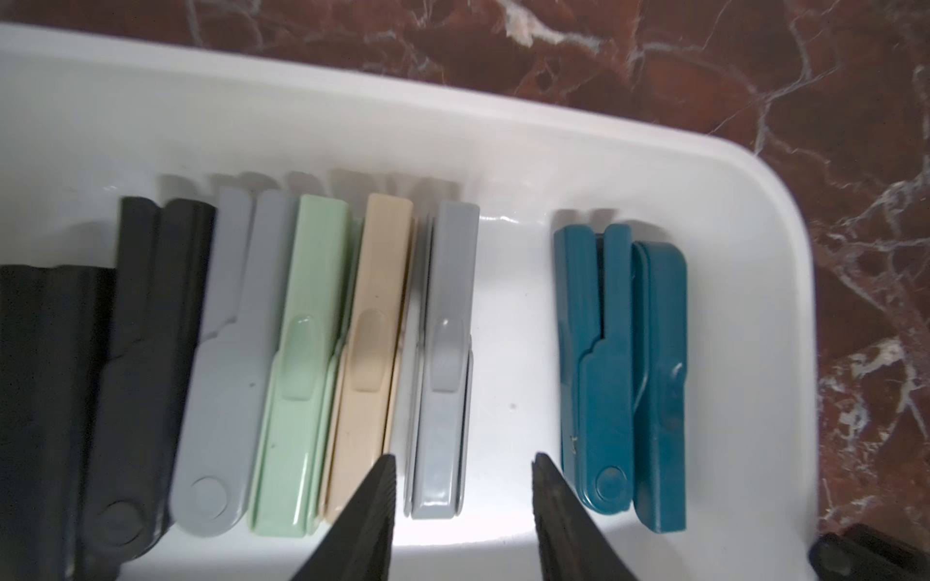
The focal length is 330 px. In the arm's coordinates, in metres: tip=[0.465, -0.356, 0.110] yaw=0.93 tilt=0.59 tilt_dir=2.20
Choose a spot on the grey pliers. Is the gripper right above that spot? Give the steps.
Grey pliers: pixel (444, 351)
Spot straight below the gripper: (440, 418)
Gap right in the picture ≈ 0.001 m
Gap up in the picture ≈ 0.028 m
Picture right, in the arm's axes = (cos(yaw), sin(yaw)) = (cos(0.93), sin(0.93)) = (0.598, 0.802)
Picture up, in the arm's axes = (-sin(yaw), cos(yaw)) = (-0.802, 0.598)
Move = gap right × picture right + gap up × picture up = 0.001 × (0.598, 0.802) + 0.028 × (-0.802, 0.598) = (-0.022, 0.018) m
New position = tip + move = (0.465, -0.356) + (-0.022, 0.018) = (0.443, -0.338) m
Distance to move = √((-0.022)² + 0.018²) = 0.028 m
Lined up (within 0.02 m)? 0.028 ≥ 0.02, so no
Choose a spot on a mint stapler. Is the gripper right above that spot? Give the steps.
Mint stapler: pixel (302, 351)
Spot straight below the gripper: (440, 418)
Gap right in the picture ≈ -0.060 m
Gap up in the picture ≈ 0.030 m
Picture right, in the arm's axes = (cos(yaw), sin(yaw)) = (cos(0.93), sin(0.93)) = (0.598, 0.802)
Picture up, in the arm's axes = (-sin(yaw), cos(yaw)) = (-0.802, 0.598)
Move = gap right × picture right + gap up × picture up = -0.060 × (0.598, 0.802) + 0.030 × (-0.802, 0.598) = (-0.060, -0.030) m
New position = tip + move = (0.465, -0.356) + (-0.060, -0.030) = (0.405, -0.386) m
Distance to move = √((-0.060)² + (-0.030)²) = 0.067 m
Lined up (within 0.02 m)? 0.067 ≥ 0.02, so no
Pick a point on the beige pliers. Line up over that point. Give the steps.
Beige pliers: pixel (370, 351)
Spot straight below the gripper: (440, 418)
Gap right in the picture ≈ -0.032 m
Gap up in the picture ≈ 0.029 m
Picture right, in the arm's axes = (cos(yaw), sin(yaw)) = (cos(0.93), sin(0.93)) = (0.598, 0.802)
Picture up, in the arm's axes = (-sin(yaw), cos(yaw)) = (-0.802, 0.598)
Move = gap right × picture right + gap up × picture up = -0.032 × (0.598, 0.802) + 0.029 × (-0.802, 0.598) = (-0.042, -0.008) m
New position = tip + move = (0.465, -0.356) + (-0.042, -0.008) = (0.423, -0.364) m
Distance to move = √((-0.042)² + (-0.008)²) = 0.043 m
Lined up to begin with (within 0.02 m)? 0.043 ≥ 0.02, so no
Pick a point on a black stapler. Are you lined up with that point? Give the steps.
Black stapler: pixel (146, 351)
Spot straight below the gripper: (440, 418)
Gap right in the picture ≈ -0.121 m
Gap up in the picture ≈ 0.031 m
Picture right, in the arm's axes = (cos(yaw), sin(yaw)) = (cos(0.93), sin(0.93)) = (0.598, 0.802)
Picture up, in the arm's axes = (-sin(yaw), cos(yaw)) = (-0.802, 0.598)
Move = gap right × picture right + gap up × picture up = -0.121 × (0.598, 0.802) + 0.031 × (-0.802, 0.598) = (-0.097, -0.079) m
New position = tip + move = (0.465, -0.356) + (-0.097, -0.079) = (0.368, -0.435) m
Distance to move = √((-0.097)² + (-0.079)²) = 0.125 m
Lined up (within 0.02 m)? 0.125 ≥ 0.02, so no
